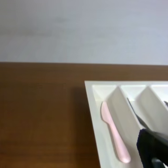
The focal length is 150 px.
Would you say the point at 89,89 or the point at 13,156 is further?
the point at 89,89

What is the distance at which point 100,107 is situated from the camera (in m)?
0.415

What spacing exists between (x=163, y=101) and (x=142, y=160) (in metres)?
0.401

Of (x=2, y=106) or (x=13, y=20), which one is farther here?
(x=13, y=20)

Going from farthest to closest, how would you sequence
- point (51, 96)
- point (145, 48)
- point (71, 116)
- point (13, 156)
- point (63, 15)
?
point (145, 48) → point (63, 15) → point (51, 96) → point (71, 116) → point (13, 156)

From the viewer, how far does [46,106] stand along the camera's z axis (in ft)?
1.317

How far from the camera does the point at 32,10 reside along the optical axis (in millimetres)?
511

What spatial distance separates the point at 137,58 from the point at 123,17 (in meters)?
0.178

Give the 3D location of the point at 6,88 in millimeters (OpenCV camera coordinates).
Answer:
(-245, 13, 454)

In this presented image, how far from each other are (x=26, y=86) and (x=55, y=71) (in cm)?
13.2

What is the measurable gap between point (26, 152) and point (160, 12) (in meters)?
0.606

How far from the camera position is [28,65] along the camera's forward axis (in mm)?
581

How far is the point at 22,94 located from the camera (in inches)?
17.18

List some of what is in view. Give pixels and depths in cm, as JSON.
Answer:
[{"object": "pink knife", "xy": [115, 135], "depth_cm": 34.2}]

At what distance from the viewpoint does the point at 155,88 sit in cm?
44.2

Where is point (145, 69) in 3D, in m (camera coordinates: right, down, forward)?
(0.239, -0.056, 0.624)

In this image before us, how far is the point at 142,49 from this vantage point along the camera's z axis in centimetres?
62.7

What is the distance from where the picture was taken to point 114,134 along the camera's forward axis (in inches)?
13.58
